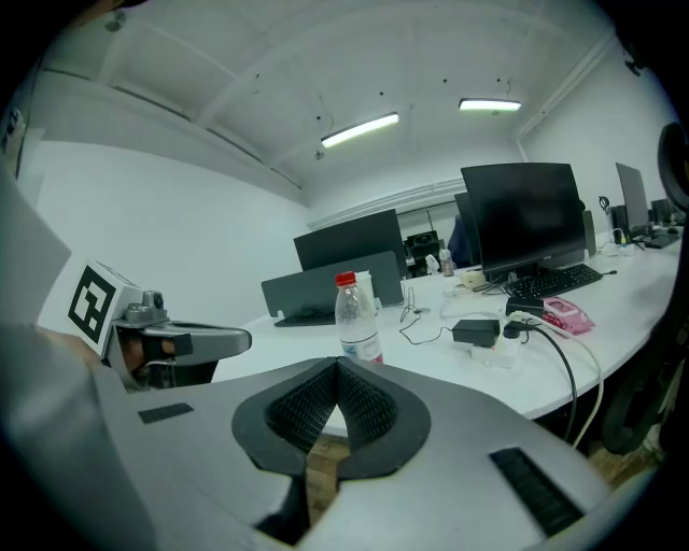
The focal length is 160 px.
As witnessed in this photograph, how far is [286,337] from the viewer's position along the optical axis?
0.65m

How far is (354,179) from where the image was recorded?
10.138 feet

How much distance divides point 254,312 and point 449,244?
210.6 centimetres

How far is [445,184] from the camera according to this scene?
260.9 centimetres

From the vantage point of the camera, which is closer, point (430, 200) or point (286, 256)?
point (286, 256)

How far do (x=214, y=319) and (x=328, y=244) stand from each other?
1.37 m

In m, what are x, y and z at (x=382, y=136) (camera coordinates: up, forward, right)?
(2.657, 2.512, 0.768)

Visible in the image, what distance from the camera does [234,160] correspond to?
6.133 feet

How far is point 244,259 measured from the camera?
71.21 inches

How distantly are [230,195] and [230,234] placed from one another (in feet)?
1.88

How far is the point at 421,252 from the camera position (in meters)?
2.58

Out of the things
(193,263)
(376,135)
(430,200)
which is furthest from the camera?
(430,200)

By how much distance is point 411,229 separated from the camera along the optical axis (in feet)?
10.90

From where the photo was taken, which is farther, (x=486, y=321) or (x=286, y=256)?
(x=286, y=256)

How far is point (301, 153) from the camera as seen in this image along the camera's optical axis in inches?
105.07

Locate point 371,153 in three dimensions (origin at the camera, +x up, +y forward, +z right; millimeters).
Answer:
(2520, 2885, 609)

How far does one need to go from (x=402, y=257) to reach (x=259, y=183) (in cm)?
264.1

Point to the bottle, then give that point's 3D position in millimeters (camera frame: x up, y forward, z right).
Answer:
(357, 315), at (-59, 234, 23)
